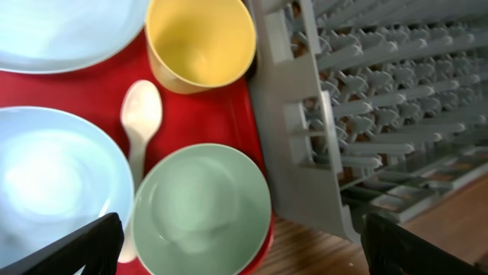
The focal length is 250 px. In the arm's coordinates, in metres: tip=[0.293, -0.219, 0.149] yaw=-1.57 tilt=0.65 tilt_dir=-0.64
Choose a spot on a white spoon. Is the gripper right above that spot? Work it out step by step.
White spoon: at (141, 114)
Spot straight below the gripper: (175, 180)
Offset right in the image ≈ -0.032 m
Offset up in the image ≈ 0.060 m
Image right, in the arm's axes = (cos(yaw), sin(yaw)) = (cos(-1.57), sin(-1.57)) = (0.001, -1.000)
Image up, in the arm's axes = (-sin(yaw), cos(yaw)) = (1.000, 0.001)
Move = offset right × image right + offset up × image up = -0.032 × (0.001, -1.000) + 0.060 × (1.000, 0.001) = (0.060, 0.032) m
New position = tip + move = (0.293, -0.219) + (0.060, 0.032) = (0.353, -0.187) m
Length of the move = √(0.060² + 0.032²) = 0.068 m
Lined up (within 0.02 m)? 0.068 ≥ 0.02, so no
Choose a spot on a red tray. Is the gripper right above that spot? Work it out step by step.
Red tray: at (209, 117)
Spot straight below the gripper: (175, 180)
Offset right in the image ≈ 0.033 m
Offset up in the image ≈ 0.062 m
Image right, in the arm's axes = (cos(yaw), sin(yaw)) = (cos(-1.57), sin(-1.57)) = (0.001, -1.000)
Image up, in the arm's axes = (-sin(yaw), cos(yaw)) = (1.000, 0.001)
Move = offset right × image right + offset up × image up = 0.033 × (0.001, -1.000) + 0.062 × (1.000, 0.001) = (0.062, -0.033) m
New position = tip + move = (0.293, -0.219) + (0.062, -0.033) = (0.355, -0.252) m
Length of the move = √(0.062² + (-0.033)²) = 0.070 m
Lined up (within 0.02 m)? 0.070 ≥ 0.02, so no
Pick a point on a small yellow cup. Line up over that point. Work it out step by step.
Small yellow cup: at (200, 31)
Spot straight below the gripper: (175, 180)
Offset right in the image ≈ 0.013 m
Offset up in the image ≈ 0.133 m
Image right, in the arm's axes = (cos(yaw), sin(yaw)) = (cos(-1.57), sin(-1.57)) = (0.001, -1.000)
Image up, in the arm's axes = (-sin(yaw), cos(yaw)) = (1.000, 0.001)
Move = offset right × image right + offset up × image up = 0.013 × (0.001, -1.000) + 0.133 × (1.000, 0.001) = (0.133, -0.013) m
New position = tip + move = (0.293, -0.219) + (0.133, -0.013) = (0.426, -0.232) m
Length of the move = √(0.133² + (-0.013)²) = 0.134 m
Already lined up (within 0.02 m)? 0.134 ≥ 0.02, so no
